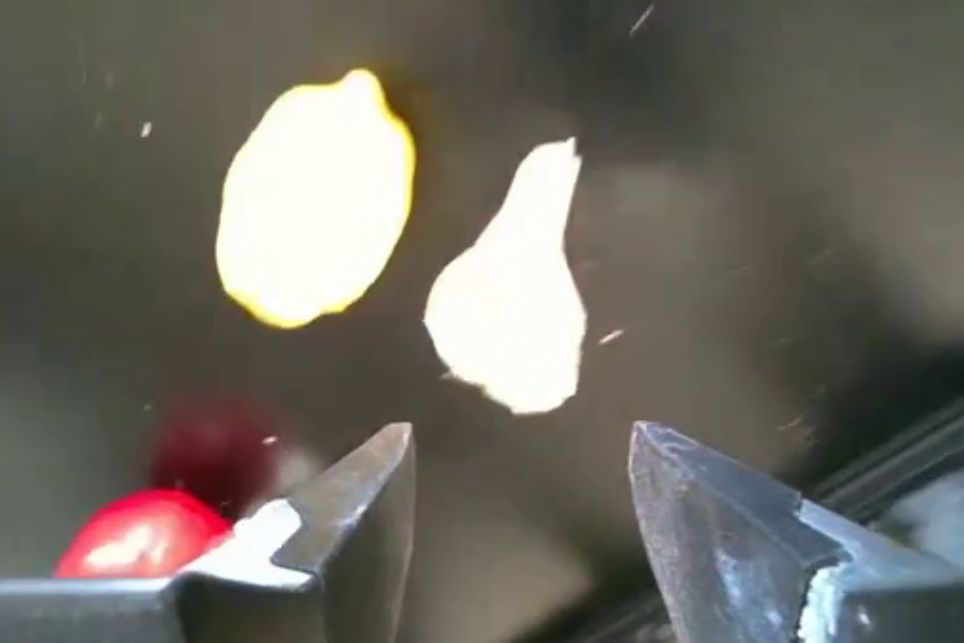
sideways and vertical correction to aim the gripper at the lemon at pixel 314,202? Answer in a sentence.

Before approaching the lemon at pixel 314,202, the arm must first move 5.0 cm left and 3.5 cm up.

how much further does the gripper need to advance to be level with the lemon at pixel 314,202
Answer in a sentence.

Along the tool axis, the lemon at pixel 314,202 sits beyond the tool tip by 5.9 cm.

